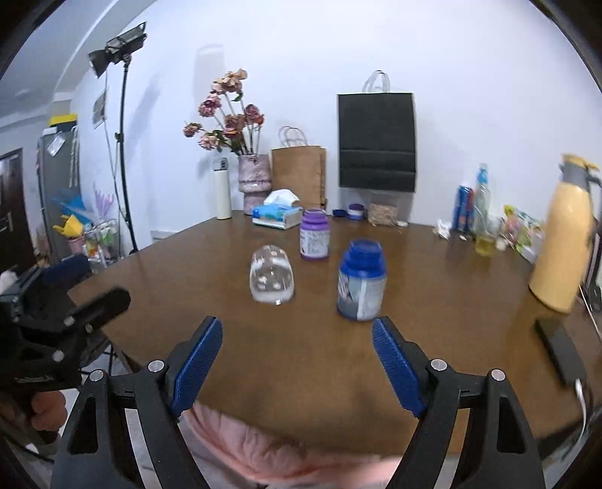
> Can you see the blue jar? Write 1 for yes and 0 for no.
1
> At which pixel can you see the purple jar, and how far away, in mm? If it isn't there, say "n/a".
[314, 233], 454 millimetres
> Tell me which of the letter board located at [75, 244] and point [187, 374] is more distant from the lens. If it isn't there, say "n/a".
n/a
